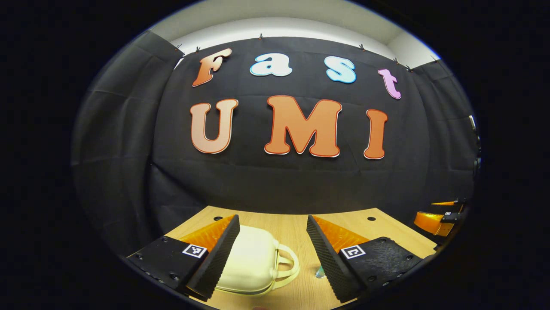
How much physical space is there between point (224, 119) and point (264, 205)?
56.4 centimetres

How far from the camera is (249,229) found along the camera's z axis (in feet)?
1.252

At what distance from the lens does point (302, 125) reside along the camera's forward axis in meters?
0.616

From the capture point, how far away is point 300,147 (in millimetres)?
636

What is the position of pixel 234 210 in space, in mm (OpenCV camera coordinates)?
(-243, 368, 761)

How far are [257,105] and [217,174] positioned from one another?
0.459 metres

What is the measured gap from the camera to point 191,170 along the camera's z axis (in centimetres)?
70.2

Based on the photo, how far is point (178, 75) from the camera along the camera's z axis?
0.613 m

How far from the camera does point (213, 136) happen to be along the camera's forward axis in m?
0.666

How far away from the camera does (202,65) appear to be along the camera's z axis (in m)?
0.586

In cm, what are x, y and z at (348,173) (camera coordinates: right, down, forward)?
(39.2, 9.6, 64.7)

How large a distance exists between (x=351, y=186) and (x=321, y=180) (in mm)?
191

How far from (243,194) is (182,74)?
986 millimetres

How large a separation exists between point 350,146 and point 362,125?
5.76 inches

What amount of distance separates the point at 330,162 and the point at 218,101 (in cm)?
68.3

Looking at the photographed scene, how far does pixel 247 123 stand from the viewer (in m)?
0.643

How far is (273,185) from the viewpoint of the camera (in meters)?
0.699

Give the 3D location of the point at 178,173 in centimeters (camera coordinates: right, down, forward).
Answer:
(-59.3, 11.3, 70.0)
